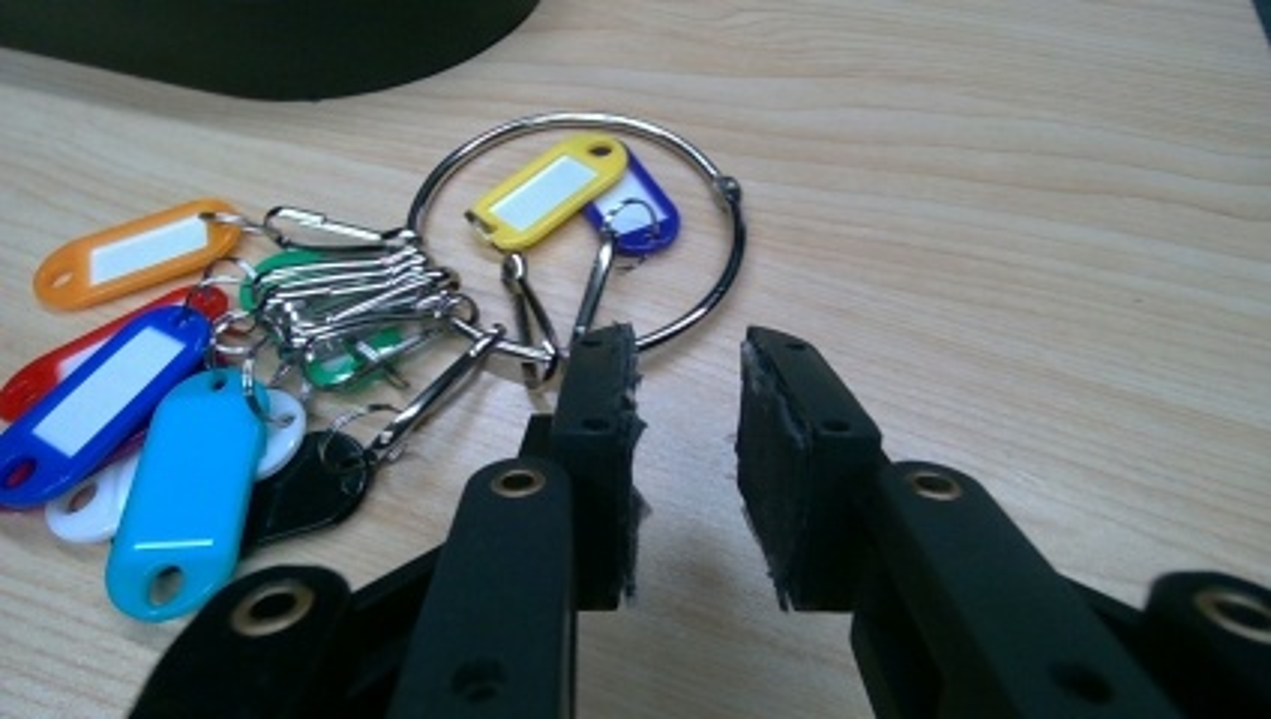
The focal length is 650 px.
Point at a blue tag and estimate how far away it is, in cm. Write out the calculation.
Position in the image: (175, 549)
Endpoints: (152, 622), (230, 377)
Apparent span = √((230 - 152)² + (622 - 377)²) = 257 px
Physical span ≈ 4.5 cm
Depth = focal length · physical span / apparent span = 650 · 4.5 / 257 = 11.4 cm
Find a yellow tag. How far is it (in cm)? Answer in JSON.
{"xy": [577, 172], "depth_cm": 17.2}
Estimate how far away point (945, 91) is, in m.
0.203
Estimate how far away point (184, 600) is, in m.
0.112
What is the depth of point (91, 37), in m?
0.191
